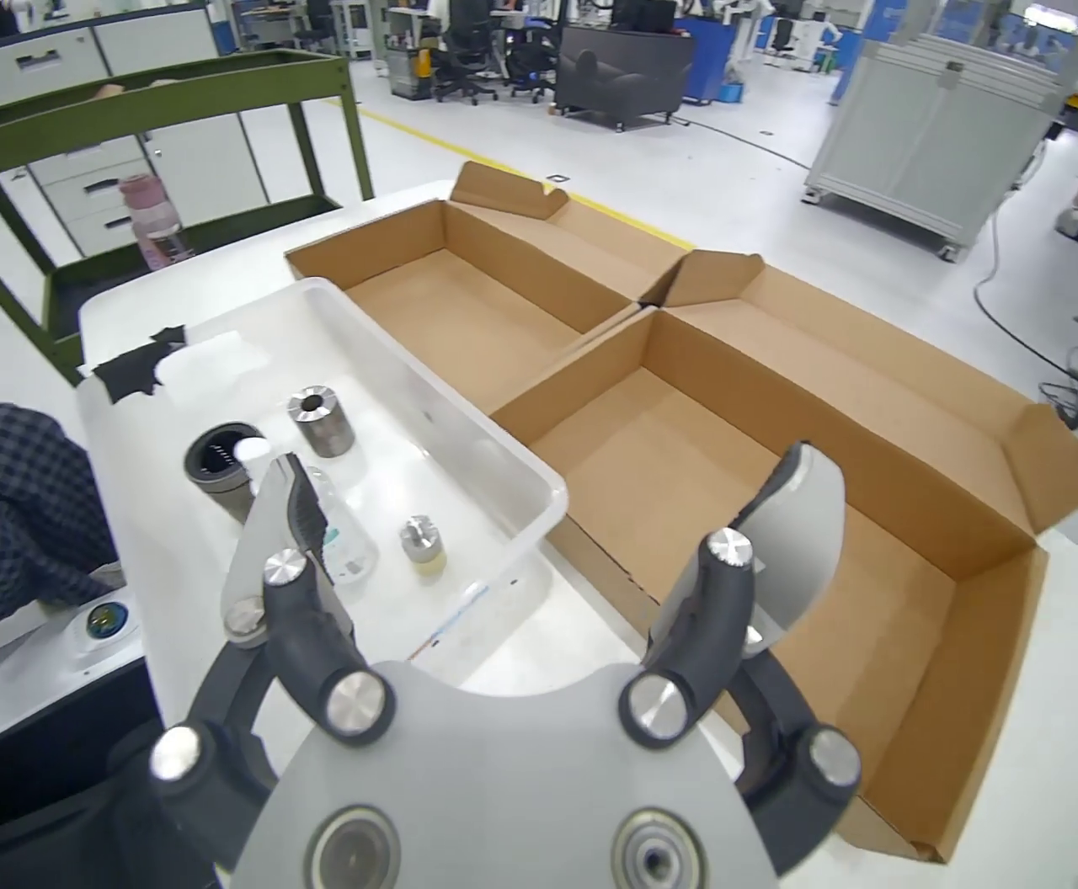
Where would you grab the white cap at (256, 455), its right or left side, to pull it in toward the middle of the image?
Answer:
Right.
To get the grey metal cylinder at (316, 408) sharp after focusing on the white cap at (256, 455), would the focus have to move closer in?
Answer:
No.
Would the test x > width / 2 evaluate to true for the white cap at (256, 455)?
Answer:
No.
